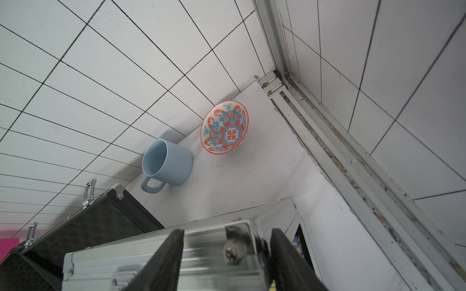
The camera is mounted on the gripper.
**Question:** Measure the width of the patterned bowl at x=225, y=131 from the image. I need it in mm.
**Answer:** 103

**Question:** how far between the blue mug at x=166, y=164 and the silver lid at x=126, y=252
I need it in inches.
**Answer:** 10.2

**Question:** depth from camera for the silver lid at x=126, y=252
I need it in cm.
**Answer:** 12.3

